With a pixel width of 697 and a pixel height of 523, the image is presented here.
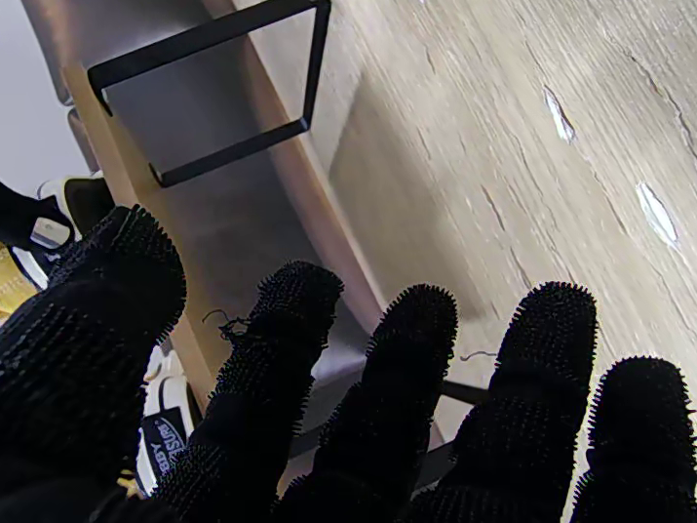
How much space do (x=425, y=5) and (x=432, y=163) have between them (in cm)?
8.3

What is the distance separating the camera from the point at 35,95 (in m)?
0.54

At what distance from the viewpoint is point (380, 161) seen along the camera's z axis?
1.173 ft

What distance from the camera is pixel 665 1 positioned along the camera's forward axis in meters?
0.13

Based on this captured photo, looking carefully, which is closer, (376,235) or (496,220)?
(496,220)

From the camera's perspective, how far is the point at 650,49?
13.7 cm

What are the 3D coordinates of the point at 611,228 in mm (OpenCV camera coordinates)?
(83, -11, 180)

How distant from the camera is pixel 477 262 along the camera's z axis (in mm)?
284

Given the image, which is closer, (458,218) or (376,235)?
(458,218)

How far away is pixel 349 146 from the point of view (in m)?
0.41

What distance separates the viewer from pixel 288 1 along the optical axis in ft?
1.06

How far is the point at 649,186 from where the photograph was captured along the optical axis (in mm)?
158

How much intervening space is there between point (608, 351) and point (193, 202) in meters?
0.45

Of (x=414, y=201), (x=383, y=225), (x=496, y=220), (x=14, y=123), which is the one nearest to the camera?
(x=496, y=220)

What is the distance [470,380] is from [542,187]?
194 millimetres

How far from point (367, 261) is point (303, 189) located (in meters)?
0.12

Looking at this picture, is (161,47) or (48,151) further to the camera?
(48,151)

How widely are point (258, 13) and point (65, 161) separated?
33.0 cm

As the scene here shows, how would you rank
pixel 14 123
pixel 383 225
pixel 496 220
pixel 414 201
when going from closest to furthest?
pixel 496 220 → pixel 414 201 → pixel 383 225 → pixel 14 123

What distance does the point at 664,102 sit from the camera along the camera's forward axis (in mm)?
141

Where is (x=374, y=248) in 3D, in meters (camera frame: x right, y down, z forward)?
(0.021, -0.012, 0.472)

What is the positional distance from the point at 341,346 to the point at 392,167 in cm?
25.0

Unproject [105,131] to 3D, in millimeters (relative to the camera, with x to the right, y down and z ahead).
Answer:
(-141, -75, 293)
